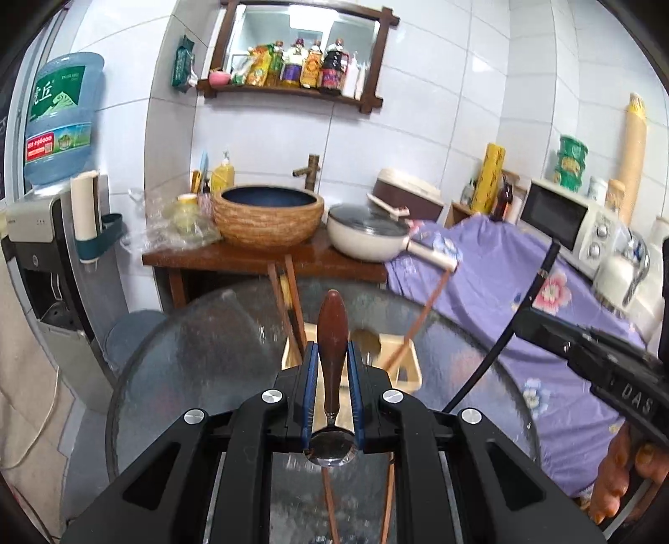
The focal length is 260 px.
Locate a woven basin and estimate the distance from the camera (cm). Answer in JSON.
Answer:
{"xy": [268, 218], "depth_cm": 68.8}

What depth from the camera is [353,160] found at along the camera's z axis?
1040 millimetres

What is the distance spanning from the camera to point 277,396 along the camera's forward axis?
0.256 feet

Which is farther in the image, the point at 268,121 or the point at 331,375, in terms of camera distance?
the point at 268,121

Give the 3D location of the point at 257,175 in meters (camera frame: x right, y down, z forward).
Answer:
(-0.332, -0.454, 1.009)

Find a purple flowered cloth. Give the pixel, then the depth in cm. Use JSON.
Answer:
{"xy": [502, 268], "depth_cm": 81.1}

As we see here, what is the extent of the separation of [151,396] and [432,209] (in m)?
1.068

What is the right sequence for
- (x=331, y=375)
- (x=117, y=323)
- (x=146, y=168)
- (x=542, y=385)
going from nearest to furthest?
(x=331, y=375), (x=542, y=385), (x=146, y=168), (x=117, y=323)

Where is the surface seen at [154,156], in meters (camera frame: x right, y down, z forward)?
(-0.575, -0.401, 0.602)

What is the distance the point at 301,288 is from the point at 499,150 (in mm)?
1081

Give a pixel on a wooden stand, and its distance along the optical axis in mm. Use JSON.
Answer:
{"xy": [268, 255], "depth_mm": 752}

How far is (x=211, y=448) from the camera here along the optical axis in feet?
0.201

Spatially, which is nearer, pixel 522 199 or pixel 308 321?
pixel 308 321

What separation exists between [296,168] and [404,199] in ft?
1.555

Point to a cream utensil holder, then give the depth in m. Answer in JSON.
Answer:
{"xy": [408, 370], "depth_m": 0.272}

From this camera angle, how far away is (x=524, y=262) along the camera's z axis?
75.5 cm

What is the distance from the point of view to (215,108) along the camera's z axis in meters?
0.814

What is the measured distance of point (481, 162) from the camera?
1.105m

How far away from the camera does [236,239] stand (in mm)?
742

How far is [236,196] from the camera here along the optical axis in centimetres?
87.5

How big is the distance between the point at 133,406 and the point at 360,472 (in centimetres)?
35.0

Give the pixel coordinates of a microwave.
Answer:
[565,218]

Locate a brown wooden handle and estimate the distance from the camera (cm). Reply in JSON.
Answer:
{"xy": [333, 335], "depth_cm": 11.5}
